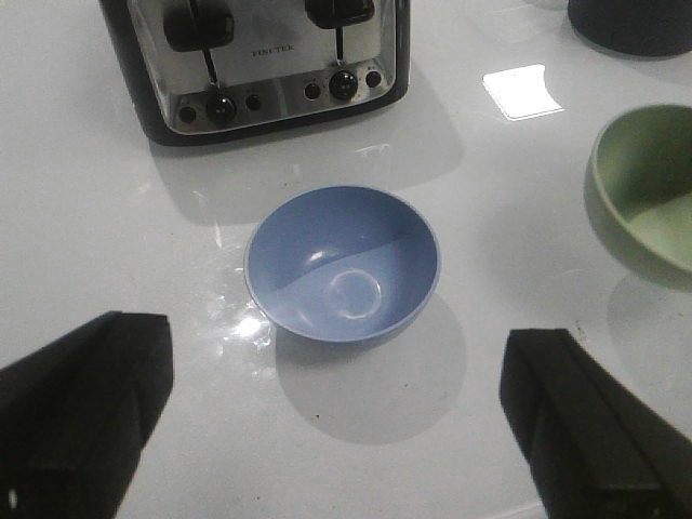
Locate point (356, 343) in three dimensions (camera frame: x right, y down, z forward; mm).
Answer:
(6, 67, 328)

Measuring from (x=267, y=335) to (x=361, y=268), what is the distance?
0.091 m

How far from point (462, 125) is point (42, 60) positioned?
1.643 ft

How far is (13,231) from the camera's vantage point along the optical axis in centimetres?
46.8

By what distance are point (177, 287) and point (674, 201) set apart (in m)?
0.377

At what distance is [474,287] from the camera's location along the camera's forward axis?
412 mm

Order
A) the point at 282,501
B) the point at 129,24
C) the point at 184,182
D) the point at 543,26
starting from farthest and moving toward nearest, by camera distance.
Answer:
the point at 543,26, the point at 184,182, the point at 129,24, the point at 282,501

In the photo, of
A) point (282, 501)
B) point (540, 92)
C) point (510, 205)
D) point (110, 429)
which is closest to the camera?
point (110, 429)

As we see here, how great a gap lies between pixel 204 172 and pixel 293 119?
99 mm

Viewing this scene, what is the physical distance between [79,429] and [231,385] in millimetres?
308

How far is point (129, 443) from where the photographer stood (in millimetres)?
87

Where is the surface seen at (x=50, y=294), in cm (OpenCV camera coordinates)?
(-23.6, 4.7, 42.5)

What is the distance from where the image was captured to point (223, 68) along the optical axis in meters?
0.466

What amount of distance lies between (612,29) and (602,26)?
0.012 meters

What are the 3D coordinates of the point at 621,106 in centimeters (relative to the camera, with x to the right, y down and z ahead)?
(27.7, -13.0, 54.0)

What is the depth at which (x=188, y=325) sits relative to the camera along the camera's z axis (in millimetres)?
401

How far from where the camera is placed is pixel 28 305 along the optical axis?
16.49 inches

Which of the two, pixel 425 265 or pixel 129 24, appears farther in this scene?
pixel 129 24

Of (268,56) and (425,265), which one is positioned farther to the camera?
(268,56)

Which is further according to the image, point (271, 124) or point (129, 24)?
point (271, 124)

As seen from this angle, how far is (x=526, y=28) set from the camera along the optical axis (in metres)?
0.639

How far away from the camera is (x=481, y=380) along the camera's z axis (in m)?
0.365

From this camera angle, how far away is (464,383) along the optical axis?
0.364 metres
